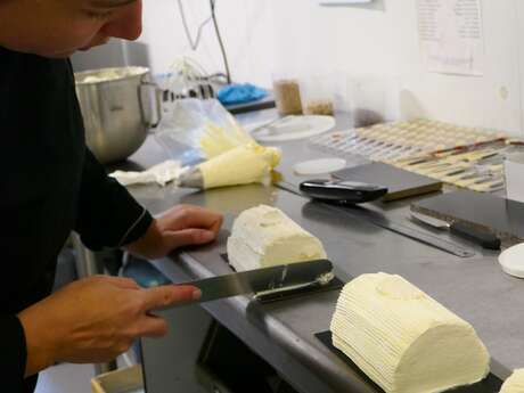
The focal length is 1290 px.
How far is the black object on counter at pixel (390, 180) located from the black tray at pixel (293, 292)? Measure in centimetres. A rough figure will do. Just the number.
40

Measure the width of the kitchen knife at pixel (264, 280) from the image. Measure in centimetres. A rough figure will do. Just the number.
3

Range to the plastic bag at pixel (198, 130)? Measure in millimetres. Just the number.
2380

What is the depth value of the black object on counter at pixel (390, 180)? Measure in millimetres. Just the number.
1960

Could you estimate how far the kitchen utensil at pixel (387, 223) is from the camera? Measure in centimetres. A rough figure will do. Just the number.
182

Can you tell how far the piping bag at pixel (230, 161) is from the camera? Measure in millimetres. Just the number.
2092

